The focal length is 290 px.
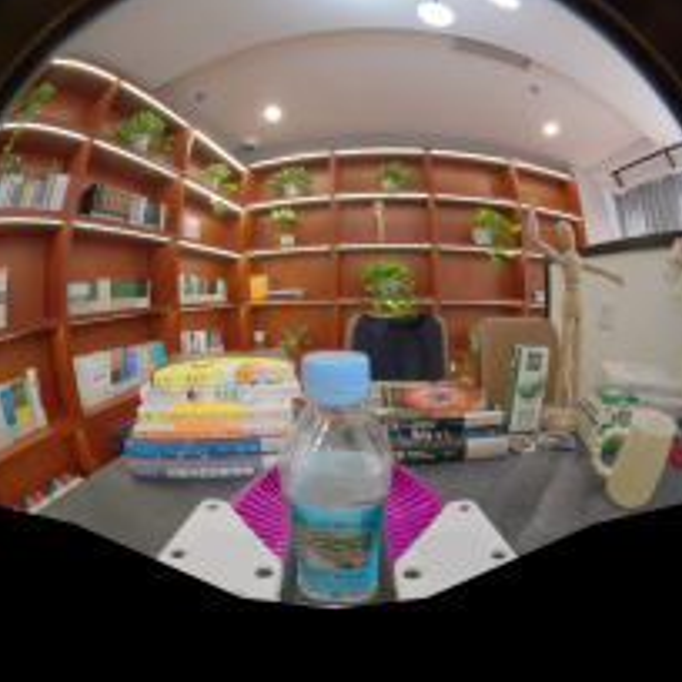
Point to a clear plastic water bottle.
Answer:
(339, 499)

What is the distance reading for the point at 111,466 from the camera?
0.26 metres

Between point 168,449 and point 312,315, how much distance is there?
2297mm

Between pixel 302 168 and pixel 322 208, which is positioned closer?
pixel 302 168

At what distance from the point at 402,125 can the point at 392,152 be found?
0.897ft

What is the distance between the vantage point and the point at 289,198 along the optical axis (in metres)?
2.26

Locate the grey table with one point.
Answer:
(95, 506)

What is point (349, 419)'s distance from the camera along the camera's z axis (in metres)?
0.11

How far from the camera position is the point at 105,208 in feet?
3.38

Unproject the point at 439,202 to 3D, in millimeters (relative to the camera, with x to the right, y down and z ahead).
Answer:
(836, -1172, 2172)

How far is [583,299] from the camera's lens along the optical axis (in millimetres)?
322

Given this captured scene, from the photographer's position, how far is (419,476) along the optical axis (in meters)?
0.30

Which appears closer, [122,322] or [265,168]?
[122,322]

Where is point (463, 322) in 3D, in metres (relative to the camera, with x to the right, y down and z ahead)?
(1.024, -0.155, 2.304)

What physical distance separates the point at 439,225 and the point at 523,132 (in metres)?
1.24

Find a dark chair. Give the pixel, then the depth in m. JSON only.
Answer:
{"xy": [396, 349], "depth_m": 0.981}

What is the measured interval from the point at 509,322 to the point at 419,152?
1.86m

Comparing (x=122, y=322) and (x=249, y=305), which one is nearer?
(x=122, y=322)

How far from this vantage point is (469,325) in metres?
2.30

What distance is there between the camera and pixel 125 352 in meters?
1.32
